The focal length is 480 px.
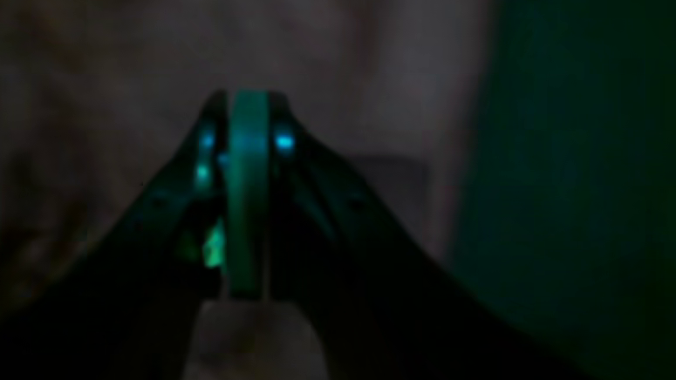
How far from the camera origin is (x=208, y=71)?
18.0 cm

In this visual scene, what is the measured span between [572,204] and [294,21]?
4.50 inches

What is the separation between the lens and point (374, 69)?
171 mm

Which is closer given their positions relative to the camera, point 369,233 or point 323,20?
point 369,233

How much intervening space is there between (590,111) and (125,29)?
17.2 centimetres

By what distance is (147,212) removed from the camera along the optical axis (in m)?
0.072

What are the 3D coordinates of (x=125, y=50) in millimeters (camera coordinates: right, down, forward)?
(-88, -58, 183)

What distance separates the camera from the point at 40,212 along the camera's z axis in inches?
7.60

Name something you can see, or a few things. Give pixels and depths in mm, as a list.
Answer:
- shirt [239,44]: 176 mm

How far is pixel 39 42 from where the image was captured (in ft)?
0.607

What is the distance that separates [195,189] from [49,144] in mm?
154

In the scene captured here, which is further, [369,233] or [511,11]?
[511,11]

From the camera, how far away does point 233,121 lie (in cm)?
8.9

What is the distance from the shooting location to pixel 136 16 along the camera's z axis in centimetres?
17.9

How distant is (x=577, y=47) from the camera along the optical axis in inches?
6.51

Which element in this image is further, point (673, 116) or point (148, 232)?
point (673, 116)

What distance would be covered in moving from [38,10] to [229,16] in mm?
86

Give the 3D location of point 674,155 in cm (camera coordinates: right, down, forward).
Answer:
(10.4, -1.1, 16.9)
